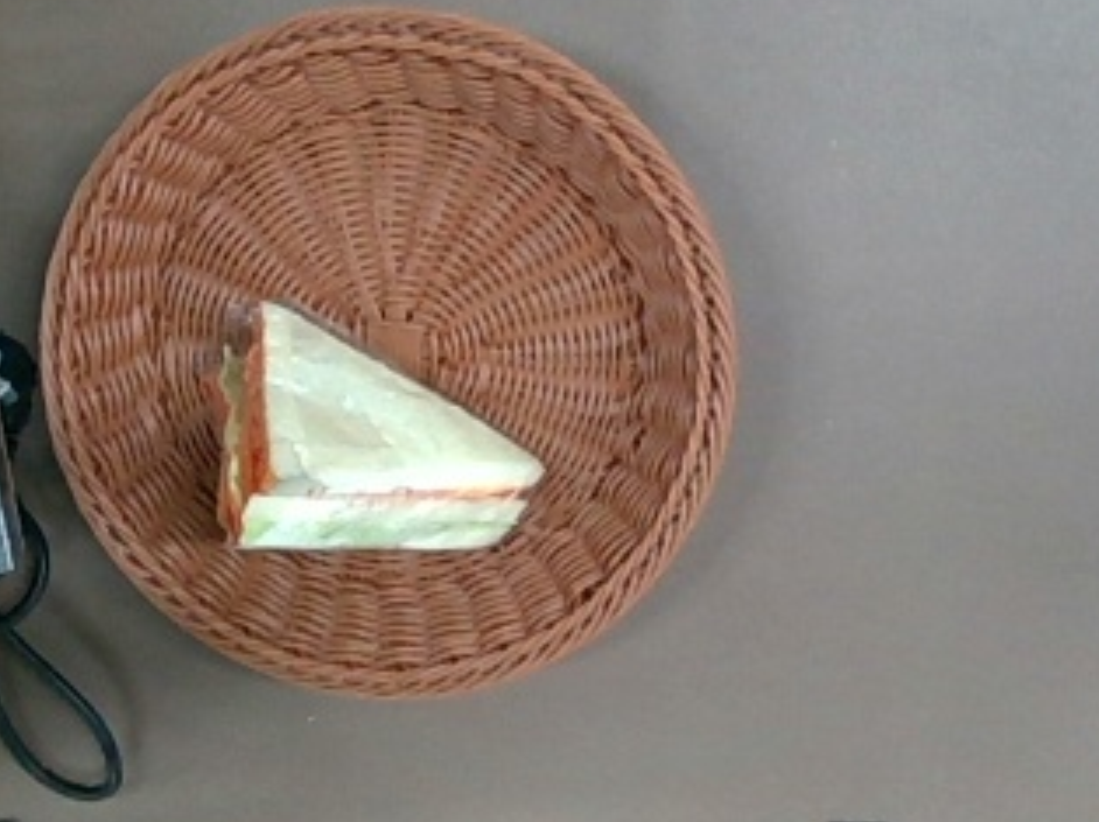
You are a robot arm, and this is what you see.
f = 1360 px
Query: In the wrist camera image, does the round reddish-brown wicker basket near (530, 183) need to be moved right or left to be at the sandwich near (362, 445)?
Result: Left.
Query: Is the round reddish-brown wicker basket near (530, 183) too wide to fit between the fingers when they open to 60 cm? (Y/N)
Result: N.
Query: In the displayed image, does the round reddish-brown wicker basket near (530, 183) lie down or up relative to the sandwich near (362, 445)?
Result: Up.
